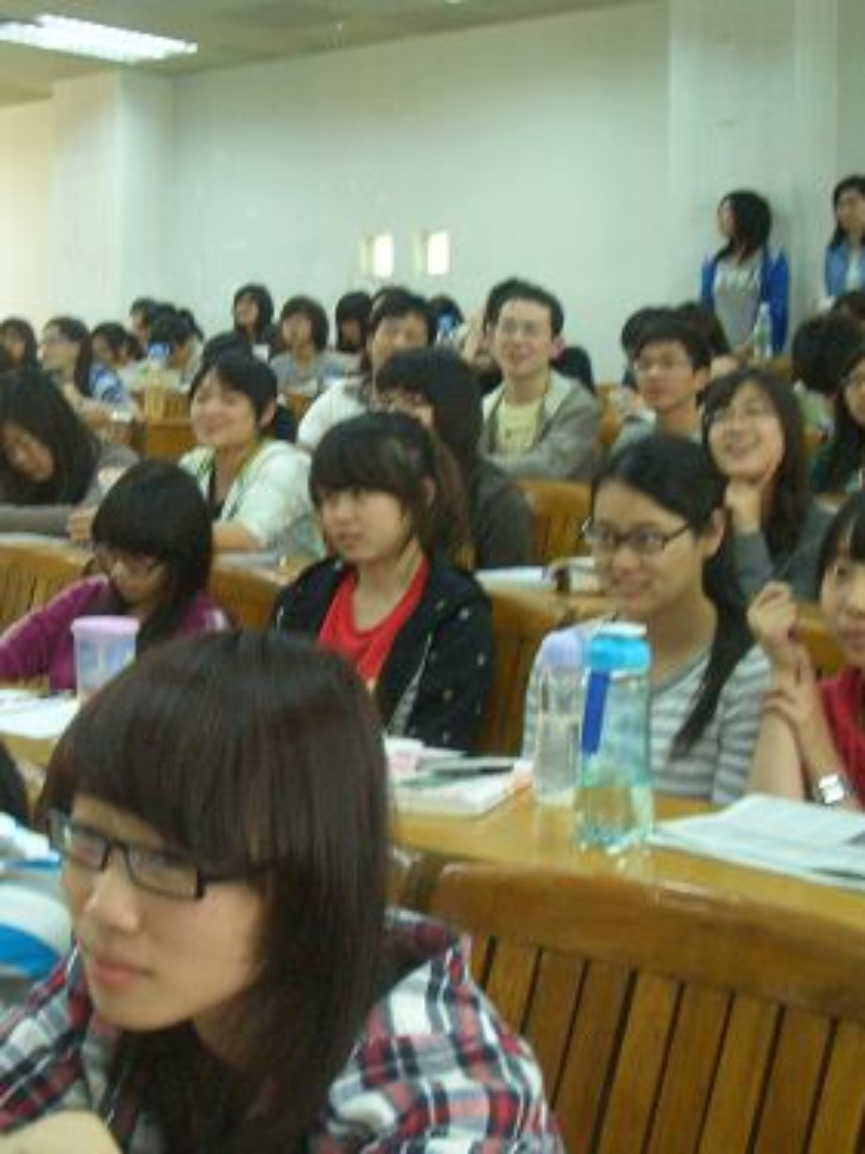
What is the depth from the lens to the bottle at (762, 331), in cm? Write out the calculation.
Edge pixels: (760, 303), (762, 360)
True span parallel to the image plane ≈ 20.6 cm
Apparent span = √((762 - 760)² + (360 - 303)²) = 57 px
Focal length ≈ 1820 px
Depth = focal length · true span / apparent span = 1820 · 20.6 / 57 = 657.8 cm
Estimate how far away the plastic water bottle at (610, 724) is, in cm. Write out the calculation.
Edge pixels: (615, 621), (614, 854)
True span parallel to the image plane ≈ 22.9 cm
Apparent span = √((615 - 614)² + (854 - 621)²) = 233 px
Depth = focal length · true span / apparent span = 1820 · 22.9 / 233 = 178.9 cm
